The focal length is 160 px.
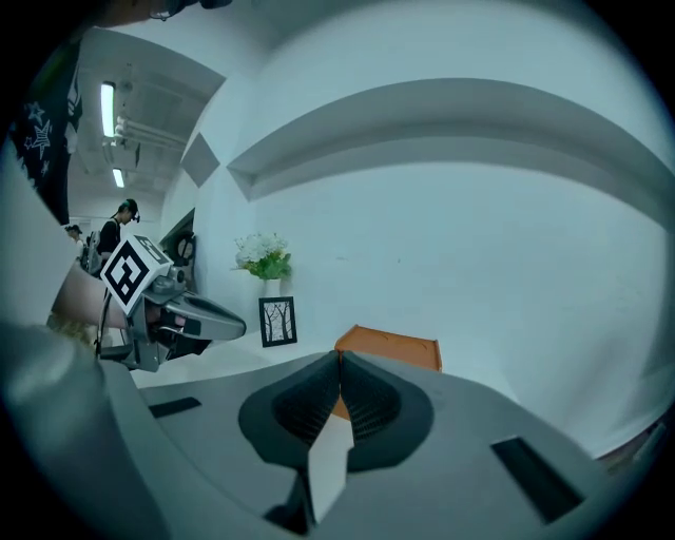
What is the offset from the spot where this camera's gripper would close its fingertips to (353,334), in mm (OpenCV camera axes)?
(53, 140, 348)

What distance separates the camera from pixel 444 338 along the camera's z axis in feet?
1.285

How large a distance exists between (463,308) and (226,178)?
45.26 inches

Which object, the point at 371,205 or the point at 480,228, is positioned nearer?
the point at 480,228

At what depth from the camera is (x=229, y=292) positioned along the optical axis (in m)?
0.765

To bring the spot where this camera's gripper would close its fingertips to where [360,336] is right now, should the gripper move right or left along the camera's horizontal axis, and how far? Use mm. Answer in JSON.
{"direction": "right", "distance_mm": 71}

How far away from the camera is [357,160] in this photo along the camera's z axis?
0.505m

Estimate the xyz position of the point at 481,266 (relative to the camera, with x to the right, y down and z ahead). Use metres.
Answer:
(0.386, -0.010, 0.346)

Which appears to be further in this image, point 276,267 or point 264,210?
point 264,210

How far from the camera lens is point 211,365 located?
13.03 inches

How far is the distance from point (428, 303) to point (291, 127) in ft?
2.484

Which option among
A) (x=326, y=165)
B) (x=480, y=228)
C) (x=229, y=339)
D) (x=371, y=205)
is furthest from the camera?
(x=326, y=165)

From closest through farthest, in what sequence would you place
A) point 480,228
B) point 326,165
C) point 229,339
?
1. point 229,339
2. point 480,228
3. point 326,165

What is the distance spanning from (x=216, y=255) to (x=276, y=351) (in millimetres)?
586

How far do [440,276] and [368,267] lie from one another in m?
0.214

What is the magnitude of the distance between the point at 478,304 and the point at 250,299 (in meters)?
0.974

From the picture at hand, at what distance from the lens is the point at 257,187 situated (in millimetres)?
772

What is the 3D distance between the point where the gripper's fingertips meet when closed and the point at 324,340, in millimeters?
508

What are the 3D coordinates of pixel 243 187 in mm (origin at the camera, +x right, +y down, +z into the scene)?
(-538, -468, 763)

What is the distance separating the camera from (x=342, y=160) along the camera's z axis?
1.741 feet

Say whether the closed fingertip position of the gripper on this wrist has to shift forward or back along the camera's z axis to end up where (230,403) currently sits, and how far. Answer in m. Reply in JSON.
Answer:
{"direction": "back", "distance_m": 0.064}

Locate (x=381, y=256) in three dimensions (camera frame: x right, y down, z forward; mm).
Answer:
(131, -40, 478)

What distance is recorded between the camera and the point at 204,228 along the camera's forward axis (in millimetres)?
693

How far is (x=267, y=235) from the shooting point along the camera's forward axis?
46.5 cm

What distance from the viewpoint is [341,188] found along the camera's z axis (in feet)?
1.757

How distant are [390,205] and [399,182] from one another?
7.7 cm

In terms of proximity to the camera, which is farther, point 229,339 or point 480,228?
point 480,228
